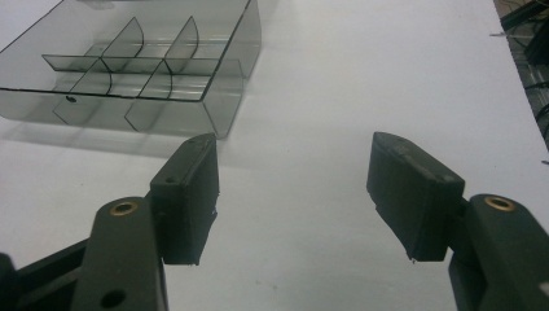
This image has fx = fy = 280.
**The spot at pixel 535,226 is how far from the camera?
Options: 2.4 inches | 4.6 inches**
2.4 inches

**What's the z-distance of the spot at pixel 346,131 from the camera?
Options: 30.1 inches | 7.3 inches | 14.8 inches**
7.3 inches

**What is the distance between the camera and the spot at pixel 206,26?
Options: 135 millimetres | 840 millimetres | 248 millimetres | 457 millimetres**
248 millimetres

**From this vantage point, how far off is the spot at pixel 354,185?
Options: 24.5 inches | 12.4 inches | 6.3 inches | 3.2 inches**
6.3 inches

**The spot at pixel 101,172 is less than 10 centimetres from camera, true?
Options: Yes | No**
No

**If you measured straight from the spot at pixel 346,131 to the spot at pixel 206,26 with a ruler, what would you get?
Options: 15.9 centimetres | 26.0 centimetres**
15.9 centimetres

